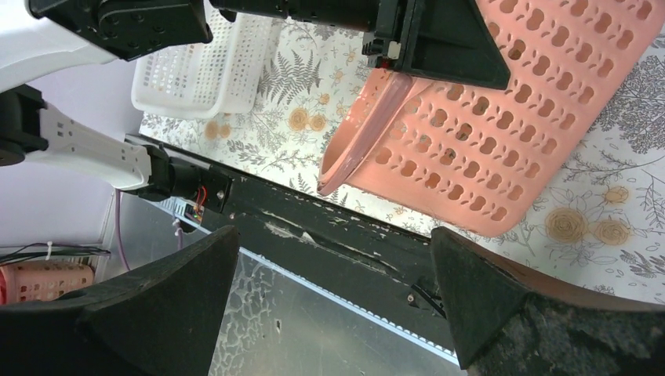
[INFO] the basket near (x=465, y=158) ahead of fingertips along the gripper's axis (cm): 11.2
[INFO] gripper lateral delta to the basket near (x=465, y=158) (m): 0.104 right
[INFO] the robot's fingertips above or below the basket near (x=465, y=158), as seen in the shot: below
